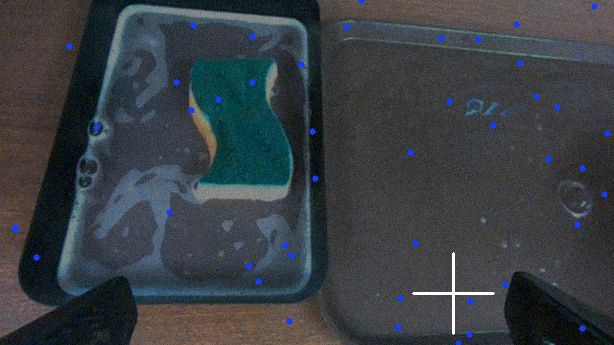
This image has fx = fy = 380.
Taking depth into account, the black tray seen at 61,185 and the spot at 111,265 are 0.067 m apart.
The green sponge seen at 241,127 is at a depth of 0.294 m.
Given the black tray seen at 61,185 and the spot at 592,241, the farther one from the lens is the spot at 592,241.
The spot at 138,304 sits 0.257 m from the camera.
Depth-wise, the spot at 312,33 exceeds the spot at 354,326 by 0.080 m.
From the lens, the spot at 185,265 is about 0.276 m away.
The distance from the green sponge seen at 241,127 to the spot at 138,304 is 0.142 m.
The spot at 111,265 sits 0.270 m from the camera.
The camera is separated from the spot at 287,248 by 0.289 m.
